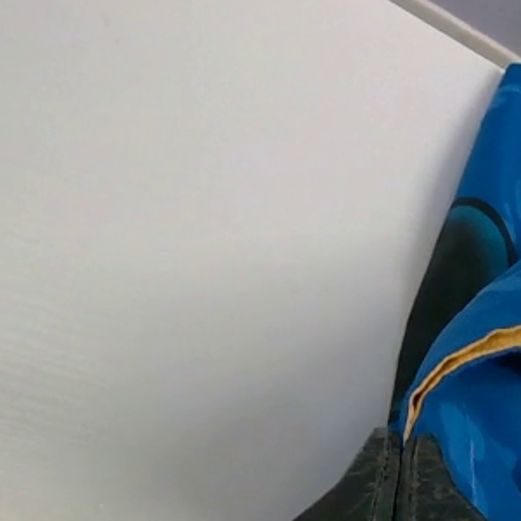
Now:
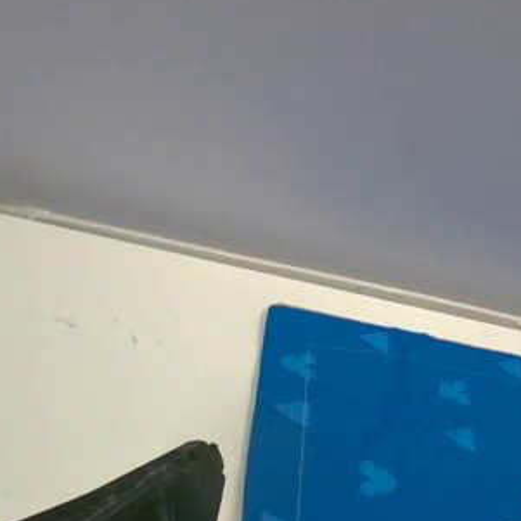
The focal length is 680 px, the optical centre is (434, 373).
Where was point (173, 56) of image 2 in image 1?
out of view
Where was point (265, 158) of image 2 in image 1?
out of view
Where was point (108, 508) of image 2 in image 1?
on the gripper
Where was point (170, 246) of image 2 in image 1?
out of view
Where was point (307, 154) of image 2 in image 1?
out of view
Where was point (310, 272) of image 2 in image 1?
out of view
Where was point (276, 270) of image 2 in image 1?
out of view
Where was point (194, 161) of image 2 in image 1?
out of view
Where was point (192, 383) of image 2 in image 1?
out of view
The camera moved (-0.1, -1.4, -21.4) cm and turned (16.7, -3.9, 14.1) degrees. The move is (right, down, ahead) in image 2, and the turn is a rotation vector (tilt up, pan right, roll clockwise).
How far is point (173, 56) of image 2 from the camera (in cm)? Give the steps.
Match in image 1: out of view, so can't triangulate
Depth by eye ≈ 58.4 cm
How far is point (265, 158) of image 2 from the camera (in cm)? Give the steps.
Match in image 1: out of view, so can't triangulate
Depth by eye ≈ 65.6 cm
